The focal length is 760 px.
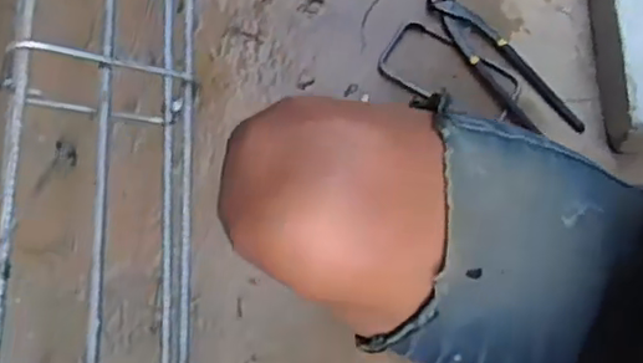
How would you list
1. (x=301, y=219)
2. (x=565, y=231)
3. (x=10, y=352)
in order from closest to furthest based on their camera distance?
(x=301, y=219)
(x=565, y=231)
(x=10, y=352)

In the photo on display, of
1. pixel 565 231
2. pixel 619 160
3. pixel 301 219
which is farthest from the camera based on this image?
pixel 619 160

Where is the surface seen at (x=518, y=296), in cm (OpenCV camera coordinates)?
(10.1, 5.9, 38.8)

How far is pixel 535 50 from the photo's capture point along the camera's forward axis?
797 millimetres

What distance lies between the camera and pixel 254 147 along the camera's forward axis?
36.5 cm

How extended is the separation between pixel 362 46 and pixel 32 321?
1.358 feet

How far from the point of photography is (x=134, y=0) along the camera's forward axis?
0.81 metres

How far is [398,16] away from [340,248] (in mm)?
531

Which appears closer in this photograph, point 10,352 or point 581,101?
point 10,352

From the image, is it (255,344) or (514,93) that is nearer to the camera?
(255,344)

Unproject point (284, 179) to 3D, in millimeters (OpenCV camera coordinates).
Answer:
(-16, -1, 338)

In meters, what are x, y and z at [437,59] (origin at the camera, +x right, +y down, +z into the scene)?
(0.121, -0.128, 0.793)

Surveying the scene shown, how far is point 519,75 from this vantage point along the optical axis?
78.4 centimetres

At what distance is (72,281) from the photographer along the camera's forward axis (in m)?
0.72

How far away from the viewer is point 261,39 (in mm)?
801

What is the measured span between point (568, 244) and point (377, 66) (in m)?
0.42

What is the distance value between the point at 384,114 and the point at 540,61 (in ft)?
1.55

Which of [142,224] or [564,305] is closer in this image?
[564,305]

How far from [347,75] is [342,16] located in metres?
0.07

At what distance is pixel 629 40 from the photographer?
735 mm

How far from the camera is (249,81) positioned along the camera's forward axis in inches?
30.82

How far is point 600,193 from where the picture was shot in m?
0.43

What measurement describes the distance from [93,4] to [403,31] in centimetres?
33.7
